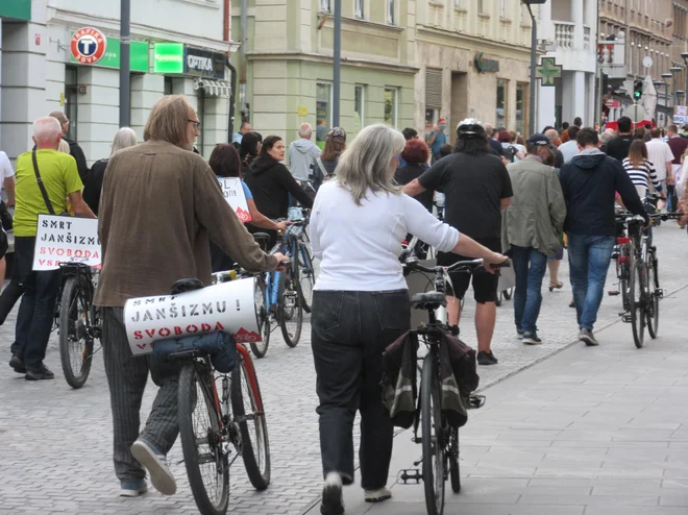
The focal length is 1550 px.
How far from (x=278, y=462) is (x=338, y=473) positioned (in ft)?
4.90

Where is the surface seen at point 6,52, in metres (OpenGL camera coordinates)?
(-5.35, 3.25, -24.64)

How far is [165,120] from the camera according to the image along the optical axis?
6938 mm

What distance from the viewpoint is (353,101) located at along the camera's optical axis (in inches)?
1547

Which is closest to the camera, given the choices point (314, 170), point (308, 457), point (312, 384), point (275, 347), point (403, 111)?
point (308, 457)

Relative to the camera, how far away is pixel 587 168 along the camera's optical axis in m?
13.0

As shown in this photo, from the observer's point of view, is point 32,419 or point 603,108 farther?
point 603,108

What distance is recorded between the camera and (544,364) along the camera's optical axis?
467 inches

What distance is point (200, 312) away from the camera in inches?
255

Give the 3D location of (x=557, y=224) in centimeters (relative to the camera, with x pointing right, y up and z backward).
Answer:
(179, 28, -1305)

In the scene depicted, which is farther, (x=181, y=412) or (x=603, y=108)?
(x=603, y=108)

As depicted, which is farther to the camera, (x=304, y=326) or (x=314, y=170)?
(x=314, y=170)

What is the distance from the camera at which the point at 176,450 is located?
840cm

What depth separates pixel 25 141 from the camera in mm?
24609

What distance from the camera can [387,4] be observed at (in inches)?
1638

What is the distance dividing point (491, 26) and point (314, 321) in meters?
44.8

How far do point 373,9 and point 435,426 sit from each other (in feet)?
115

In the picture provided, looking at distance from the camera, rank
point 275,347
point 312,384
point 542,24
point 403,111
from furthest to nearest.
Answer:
point 542,24, point 403,111, point 275,347, point 312,384

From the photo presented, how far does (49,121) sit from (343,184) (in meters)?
4.85

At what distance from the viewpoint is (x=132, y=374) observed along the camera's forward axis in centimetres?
705

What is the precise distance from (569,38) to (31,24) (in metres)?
40.7

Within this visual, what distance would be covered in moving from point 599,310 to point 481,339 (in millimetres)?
4675

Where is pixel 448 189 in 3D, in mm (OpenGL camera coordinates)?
(772, 503, -11438)
